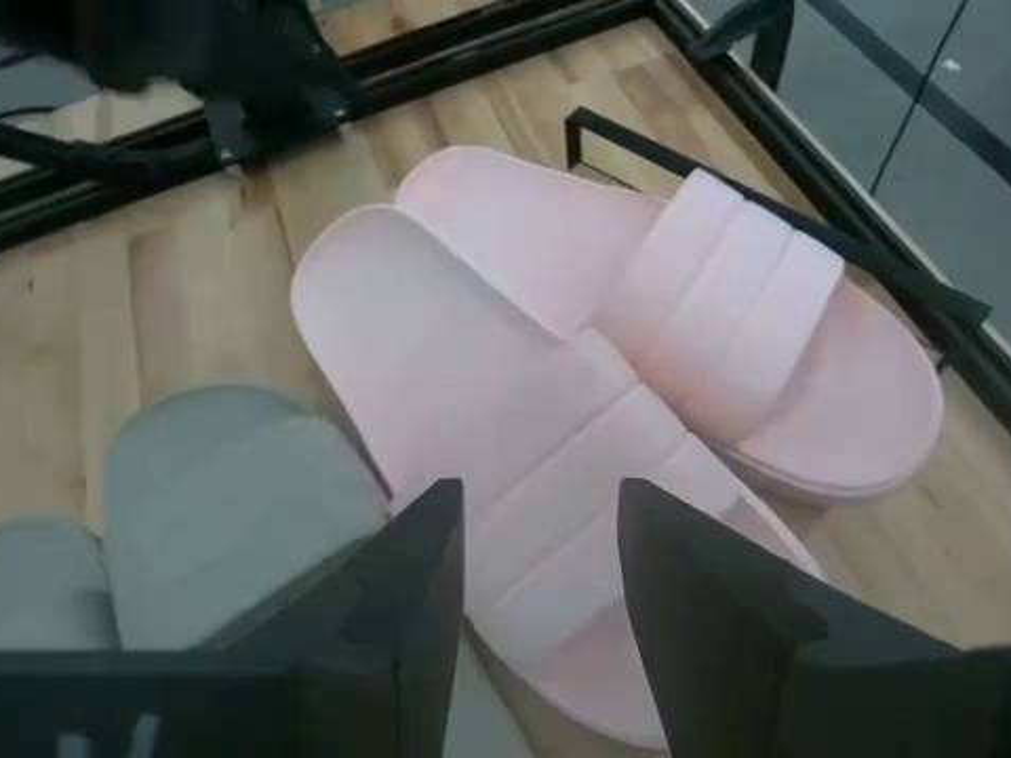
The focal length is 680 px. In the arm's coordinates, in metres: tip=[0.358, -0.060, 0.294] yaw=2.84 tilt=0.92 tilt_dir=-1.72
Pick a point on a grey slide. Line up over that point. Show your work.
Grey slide: pixel (245, 493)
Going straight down, the gripper lands at: (594, 654)
Error right in the image ≈ -0.119 m
Error up in the image ≈ 0.052 m
Image right, in the arm's axes = (cos(yaw), sin(yaw)) = (cos(2.84), sin(2.84)) = (-0.955, 0.297)
Image up, in the arm's axes = (-sin(yaw), cos(yaw)) = (-0.297, -0.955)
Move = error right * image right + error up * image up = -0.119 * (-0.955, 0.297) + 0.052 * (-0.297, -0.955) = (0.098, -0.085) m
New position = tip + move = (0.358, -0.060) + (0.098, -0.085) = (0.456, -0.145) m
Distance to move = sqrt(0.098^2 + (-0.085)^2) = 0.130 m
Lined up before moving (within 0.02 m)? 0.130 >= 0.02, so no
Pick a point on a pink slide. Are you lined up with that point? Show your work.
Pink slide: pixel (778, 358)
Going straight down, the gripper lands at: (594, 654)
Error right in the image ≈ 0.071 m
Error up in the image ≈ 0.090 m
Image right, in the arm's axes = (cos(yaw), sin(yaw)) = (cos(2.84), sin(2.84)) = (-0.955, 0.297)
Image up, in the arm's axes = (-sin(yaw), cos(yaw)) = (-0.297, -0.955)
Move = error right * image right + error up * image up = 0.071 * (-0.955, 0.297) + 0.090 * (-0.297, -0.955) = (-0.095, -0.065) m
New position = tip + move = (0.358, -0.060) + (-0.095, -0.065) = (0.263, -0.125) m
Distance to move = sqrt((-0.095)^2 + (-0.065)^2) = 0.115 m
Lined up (within 0.02 m)? 0.115 >= 0.02, so no
